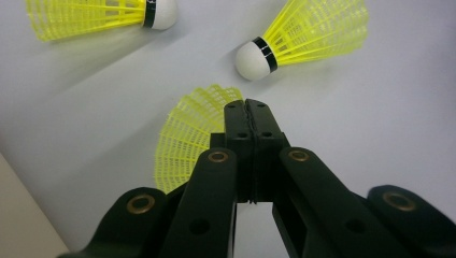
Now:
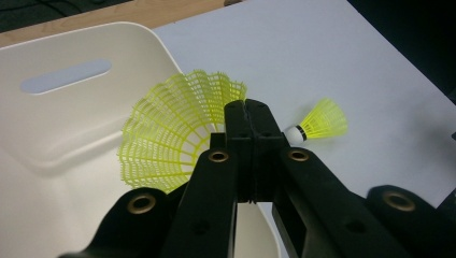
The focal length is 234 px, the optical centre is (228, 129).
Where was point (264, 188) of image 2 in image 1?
on the gripper
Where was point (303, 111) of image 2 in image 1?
[272, 10]
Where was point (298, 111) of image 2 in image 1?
[261, 10]
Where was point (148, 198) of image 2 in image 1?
on the gripper
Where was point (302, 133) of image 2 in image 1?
[267, 55]
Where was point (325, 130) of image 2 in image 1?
[317, 44]
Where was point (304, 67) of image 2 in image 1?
out of view
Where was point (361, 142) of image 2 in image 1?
[381, 66]
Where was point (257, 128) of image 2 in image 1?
on the gripper
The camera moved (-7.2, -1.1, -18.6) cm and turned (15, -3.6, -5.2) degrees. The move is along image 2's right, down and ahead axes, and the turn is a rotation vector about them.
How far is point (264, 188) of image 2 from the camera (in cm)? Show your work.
Same point in image 1: it moves with the camera, so can't triangulate
Depth by eye ≈ 8.9 cm
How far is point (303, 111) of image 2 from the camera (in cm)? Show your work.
Same point in image 1: (272, 10)
Lens distortion: small
Corrected for the turn = (272, 10) rotated by (-15, 3.6, 5.2) degrees = (290, 83)
Disparity in y = 83 - 111 = -28 px
Pixels from centre = 83 - 129 = -46 px
Depth = (focal length · move down - pixels from centre · move ahead) / disparity = (234 · (-1.1) - (-46) · (-18.6)) / (-28) = (-257.4 - 855.6) / (-28) = -1113 / (-28) = 39.8 cm
